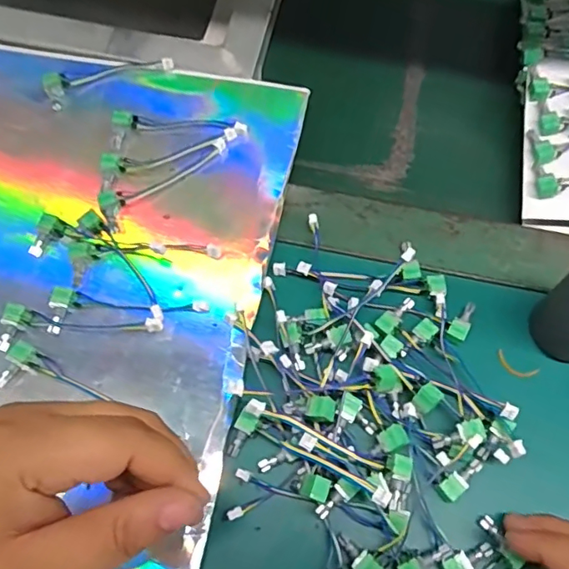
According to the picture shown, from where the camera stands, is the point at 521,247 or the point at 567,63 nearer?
the point at 521,247

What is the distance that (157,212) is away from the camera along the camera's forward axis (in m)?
0.35

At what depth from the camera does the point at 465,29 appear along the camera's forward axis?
1.594ft

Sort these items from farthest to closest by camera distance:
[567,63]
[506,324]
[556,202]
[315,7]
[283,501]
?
[315,7]
[567,63]
[556,202]
[506,324]
[283,501]

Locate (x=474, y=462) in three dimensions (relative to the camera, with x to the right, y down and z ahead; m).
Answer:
(0.105, 0.099, 0.273)

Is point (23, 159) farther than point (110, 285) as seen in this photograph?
Yes

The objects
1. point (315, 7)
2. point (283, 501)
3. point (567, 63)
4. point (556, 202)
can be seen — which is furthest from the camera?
point (315, 7)

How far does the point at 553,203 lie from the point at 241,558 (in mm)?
298

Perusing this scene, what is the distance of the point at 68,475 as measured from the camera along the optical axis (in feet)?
0.59

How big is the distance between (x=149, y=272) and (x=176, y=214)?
4.3cm

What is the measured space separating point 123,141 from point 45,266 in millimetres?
104

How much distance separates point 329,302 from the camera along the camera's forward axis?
315 millimetres

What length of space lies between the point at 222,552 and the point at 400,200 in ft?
0.82

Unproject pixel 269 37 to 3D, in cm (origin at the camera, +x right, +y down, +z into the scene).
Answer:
(-1.1, -19.6, 43.4)

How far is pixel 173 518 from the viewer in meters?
0.19

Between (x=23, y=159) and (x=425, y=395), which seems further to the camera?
(x=23, y=159)

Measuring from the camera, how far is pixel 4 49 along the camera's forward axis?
0.42m

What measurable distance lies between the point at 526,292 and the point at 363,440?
147 mm

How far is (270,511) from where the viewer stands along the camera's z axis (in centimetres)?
26.9

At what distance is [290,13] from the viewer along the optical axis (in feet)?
1.54

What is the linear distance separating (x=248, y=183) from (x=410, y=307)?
0.14 meters

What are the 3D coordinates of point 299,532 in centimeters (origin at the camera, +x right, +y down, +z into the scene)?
(0.8, 13.1, 26.4)

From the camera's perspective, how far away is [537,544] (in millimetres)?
220
